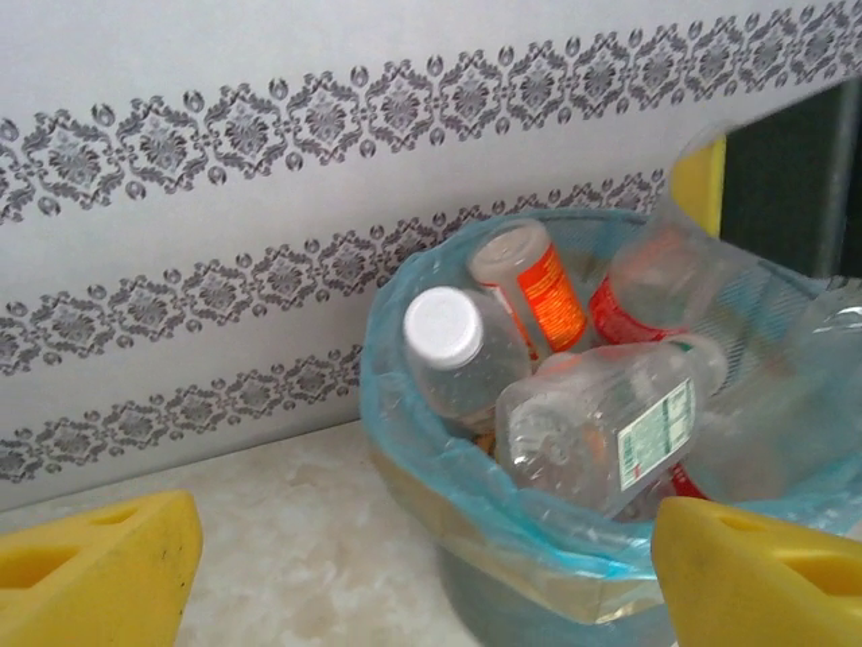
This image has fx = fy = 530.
<question>Gripper pointing at the bin seen at column 539, row 553 with under 5 cm of offset from its axis?
a) No
b) Yes</question>
<answer>a</answer>
<question>What lateral correction lines the TCP up with the white-green label seen at column 657, row 434?
a) right: 11.1 cm
b) left: 11.1 cm</question>
<answer>a</answer>
<question>left or right for the white-capped bottle seen at column 451, row 353
a) left
b) right</question>
<answer>b</answer>
<question>please estimate depth for the white-green label seen at column 657, row 434
a) 6.0 cm
b) 12.3 cm
c) 25.2 cm
d) 51.4 cm</question>
<answer>c</answer>
<question>Report the distance the white-capped bottle seen at column 451, row 353 lies ahead of the fingertips along the gripper's heading.
a) 13.3 cm
b) 7.7 cm</question>
<answer>a</answer>
